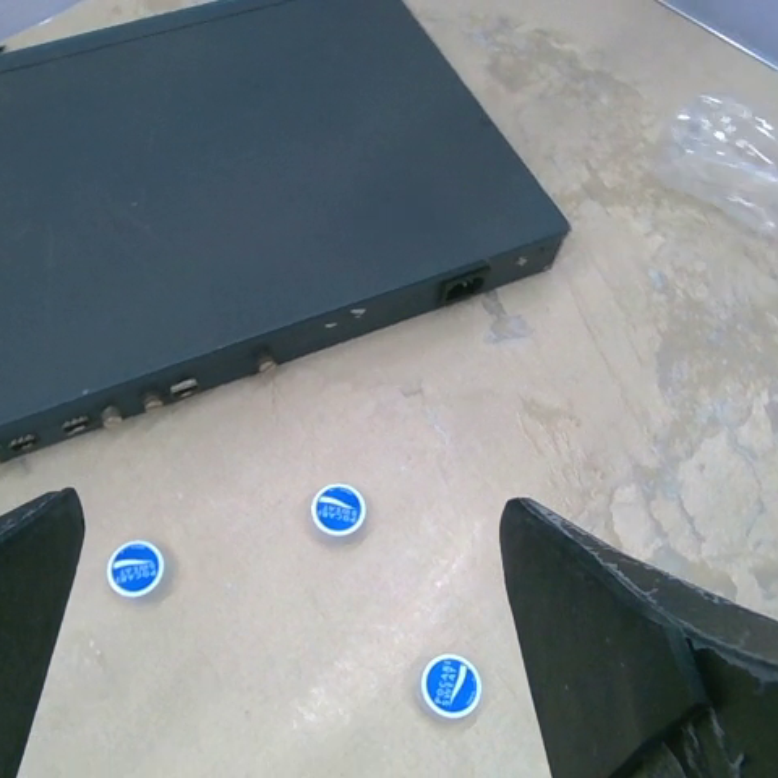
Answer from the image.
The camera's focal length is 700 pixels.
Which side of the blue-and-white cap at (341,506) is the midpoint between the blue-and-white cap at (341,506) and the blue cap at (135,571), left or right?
left
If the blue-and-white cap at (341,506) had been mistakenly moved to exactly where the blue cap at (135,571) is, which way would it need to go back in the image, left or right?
right
